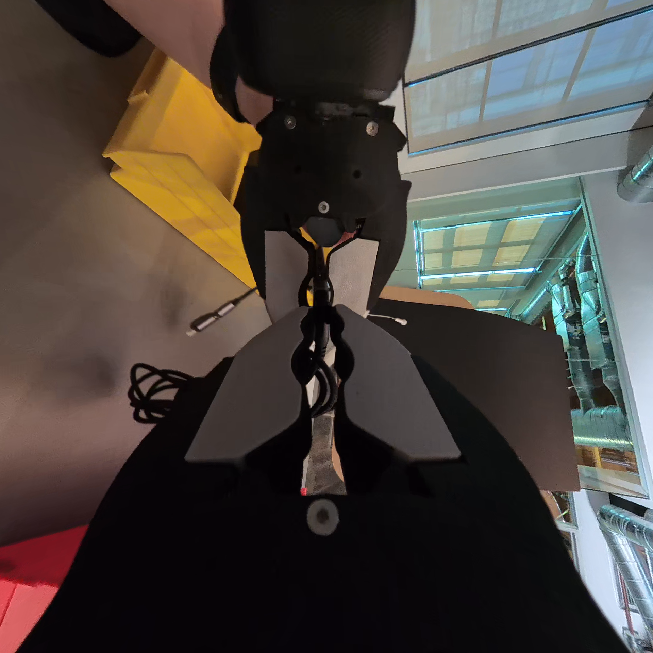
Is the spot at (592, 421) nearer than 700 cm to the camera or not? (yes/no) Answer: yes
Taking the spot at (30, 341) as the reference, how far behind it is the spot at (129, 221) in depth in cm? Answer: Roughly 6.3 cm.
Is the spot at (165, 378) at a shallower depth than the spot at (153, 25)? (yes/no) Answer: no
